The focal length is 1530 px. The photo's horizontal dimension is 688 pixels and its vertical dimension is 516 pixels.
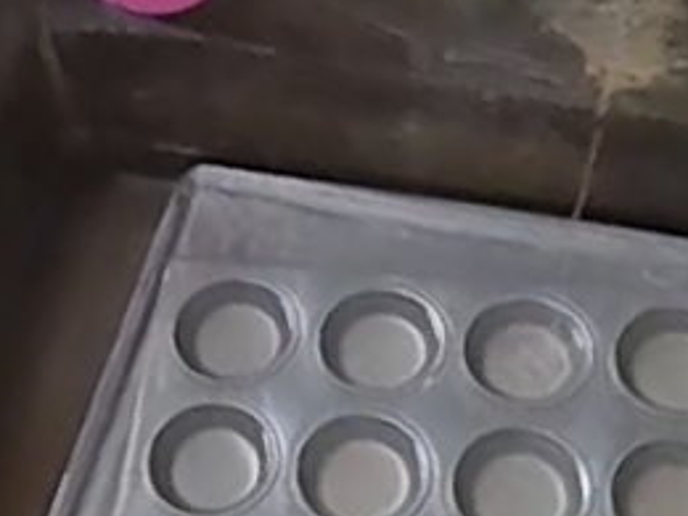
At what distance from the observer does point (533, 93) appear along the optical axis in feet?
2.67

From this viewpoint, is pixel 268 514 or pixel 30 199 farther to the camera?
pixel 30 199

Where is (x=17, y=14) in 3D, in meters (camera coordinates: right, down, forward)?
(-0.178, -0.133, 0.828)

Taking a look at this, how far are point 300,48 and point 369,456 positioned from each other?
0.752 ft

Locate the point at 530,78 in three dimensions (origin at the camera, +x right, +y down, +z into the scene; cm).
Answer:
(9.8, -9.5, 81.3)

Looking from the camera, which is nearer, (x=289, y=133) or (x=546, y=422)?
(x=546, y=422)

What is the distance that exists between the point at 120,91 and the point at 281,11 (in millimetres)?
101

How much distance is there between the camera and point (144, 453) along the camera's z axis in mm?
773

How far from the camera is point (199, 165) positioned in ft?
2.90

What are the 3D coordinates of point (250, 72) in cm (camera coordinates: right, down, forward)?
(-5.2, -10.2, 84.4)

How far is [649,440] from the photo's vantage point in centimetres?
76.4

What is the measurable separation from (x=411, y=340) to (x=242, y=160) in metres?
0.17

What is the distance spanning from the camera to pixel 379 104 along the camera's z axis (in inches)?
34.00

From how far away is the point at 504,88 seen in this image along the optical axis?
0.82 m

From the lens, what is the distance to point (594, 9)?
0.84m

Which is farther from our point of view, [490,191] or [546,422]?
[490,191]

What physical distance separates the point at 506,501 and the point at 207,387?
16.3 centimetres

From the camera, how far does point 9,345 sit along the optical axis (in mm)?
856

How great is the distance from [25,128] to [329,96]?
0.558ft

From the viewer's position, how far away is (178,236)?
85.7cm

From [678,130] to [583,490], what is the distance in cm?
20.1
